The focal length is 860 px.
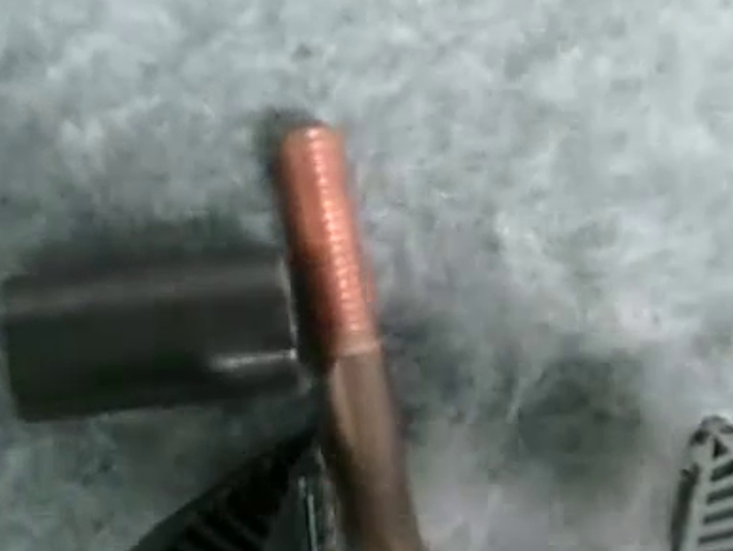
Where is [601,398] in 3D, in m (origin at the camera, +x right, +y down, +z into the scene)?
(0.036, 0.019, 0.131)

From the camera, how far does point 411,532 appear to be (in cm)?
12.0

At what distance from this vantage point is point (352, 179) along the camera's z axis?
0.12 meters

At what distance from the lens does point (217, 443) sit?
12.1 cm

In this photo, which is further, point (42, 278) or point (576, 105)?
point (576, 105)

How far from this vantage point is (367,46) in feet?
0.41

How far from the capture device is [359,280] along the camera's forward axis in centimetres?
12.1

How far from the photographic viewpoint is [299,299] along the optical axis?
0.402ft

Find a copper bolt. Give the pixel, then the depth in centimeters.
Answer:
(357, 430), 11.9 centimeters

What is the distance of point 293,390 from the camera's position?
11.6 centimetres

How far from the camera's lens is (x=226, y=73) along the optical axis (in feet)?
0.40

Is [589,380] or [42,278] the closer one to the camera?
[42,278]

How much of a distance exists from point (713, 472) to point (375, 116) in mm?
67

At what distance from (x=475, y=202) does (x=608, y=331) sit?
0.03m

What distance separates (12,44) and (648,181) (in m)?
0.09

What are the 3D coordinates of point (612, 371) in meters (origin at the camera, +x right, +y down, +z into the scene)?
(0.038, 0.015, 0.131)

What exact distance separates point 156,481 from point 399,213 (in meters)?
0.05

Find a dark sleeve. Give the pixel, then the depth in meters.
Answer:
(141, 339), 0.107 meters
